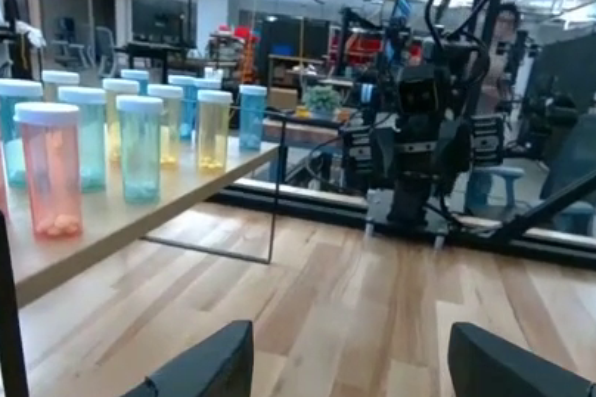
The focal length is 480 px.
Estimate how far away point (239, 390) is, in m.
0.090
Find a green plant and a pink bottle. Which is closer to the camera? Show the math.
Green plant: pixel (322, 98), depth ≈ 191.8 cm
Pink bottle: pixel (46, 120), depth ≈ 20.5 cm
Depths: 20.5 < 191.8
Closer to the camera: pink bottle
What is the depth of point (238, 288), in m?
0.515
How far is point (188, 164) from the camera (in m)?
0.393
